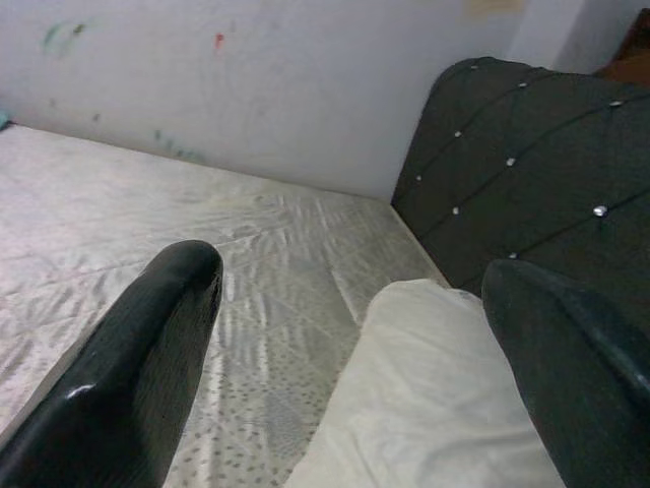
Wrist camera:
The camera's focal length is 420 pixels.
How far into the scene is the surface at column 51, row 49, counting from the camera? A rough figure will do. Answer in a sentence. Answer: The depth of the surface at column 51, row 49 is 114 cm.
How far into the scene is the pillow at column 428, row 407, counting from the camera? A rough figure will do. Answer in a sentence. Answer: The depth of the pillow at column 428, row 407 is 45 cm.
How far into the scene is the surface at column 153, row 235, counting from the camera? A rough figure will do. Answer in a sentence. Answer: The depth of the surface at column 153, row 235 is 88 cm.
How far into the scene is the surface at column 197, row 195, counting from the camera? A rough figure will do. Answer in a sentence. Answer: The depth of the surface at column 197, row 195 is 110 cm.
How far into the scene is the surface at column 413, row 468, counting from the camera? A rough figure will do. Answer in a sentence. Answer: The depth of the surface at column 413, row 468 is 39 cm.
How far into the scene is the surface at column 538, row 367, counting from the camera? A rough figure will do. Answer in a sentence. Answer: The depth of the surface at column 538, row 367 is 8 cm.
